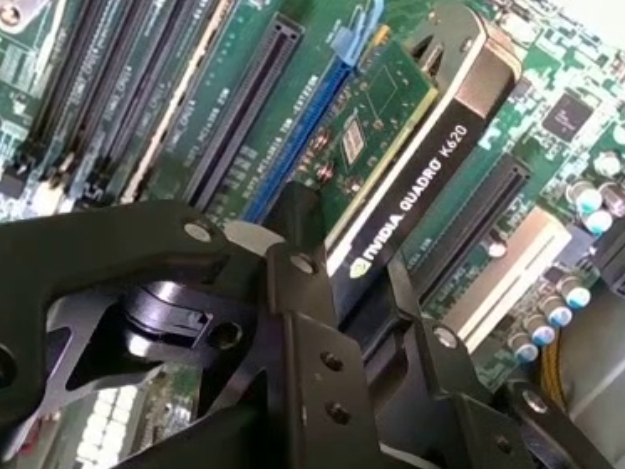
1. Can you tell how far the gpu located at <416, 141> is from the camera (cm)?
12.4 centimeters, roughly.
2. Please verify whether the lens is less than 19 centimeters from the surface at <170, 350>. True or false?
True
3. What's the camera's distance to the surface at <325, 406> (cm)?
Depth: 8.1 centimeters.
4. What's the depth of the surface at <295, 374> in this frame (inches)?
The surface at <295, 374> sits about 3.3 inches away.
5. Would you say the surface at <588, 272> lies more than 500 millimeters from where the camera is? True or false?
False
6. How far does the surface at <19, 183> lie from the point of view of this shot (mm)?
I'd say 189 millimeters.
